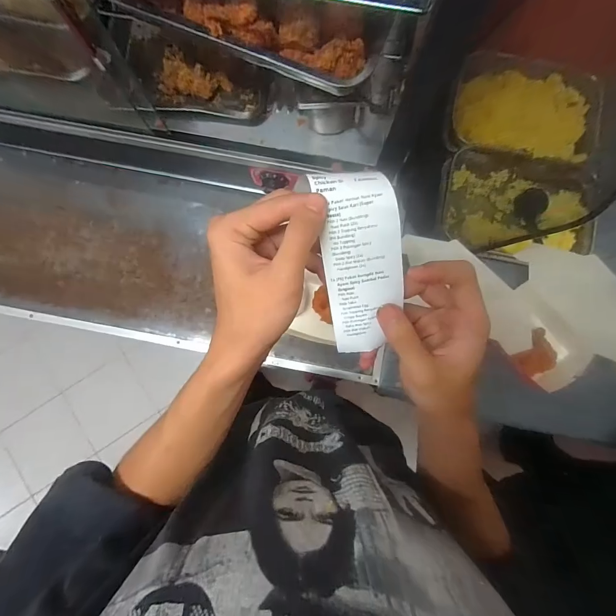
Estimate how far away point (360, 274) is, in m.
0.23
